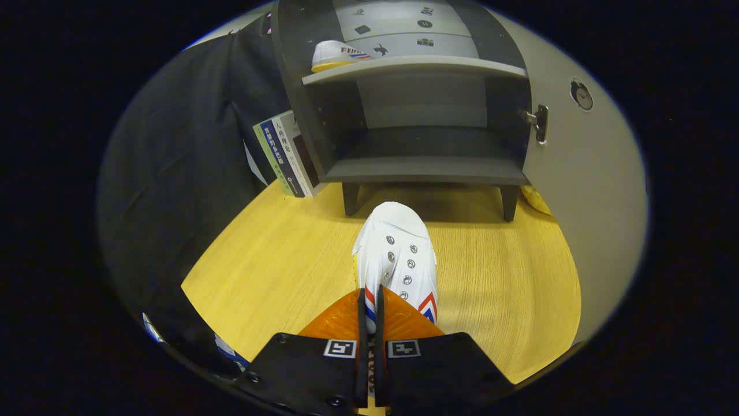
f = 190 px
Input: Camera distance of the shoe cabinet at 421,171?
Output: About 25.4 centimetres.
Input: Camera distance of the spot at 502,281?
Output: About 21.0 centimetres.
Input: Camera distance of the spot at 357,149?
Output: About 36.4 centimetres.
